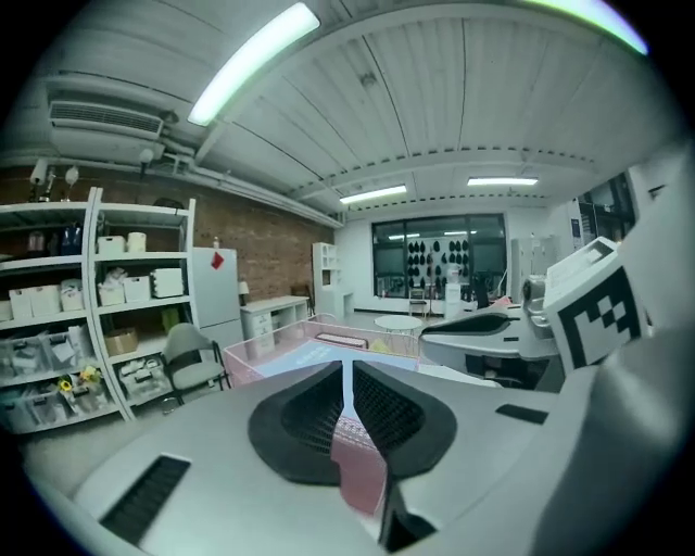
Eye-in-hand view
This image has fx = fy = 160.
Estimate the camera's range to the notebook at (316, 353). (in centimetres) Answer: About 36.2 centimetres from the camera.
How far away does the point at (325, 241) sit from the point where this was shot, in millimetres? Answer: About 4573 millimetres.
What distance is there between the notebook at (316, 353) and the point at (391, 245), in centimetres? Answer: Roughly 447.6 centimetres.
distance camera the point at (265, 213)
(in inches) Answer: Somewhere near 111.1 inches.
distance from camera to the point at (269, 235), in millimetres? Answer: Roughly 2937 millimetres from the viewpoint.
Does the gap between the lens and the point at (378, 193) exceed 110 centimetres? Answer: Yes
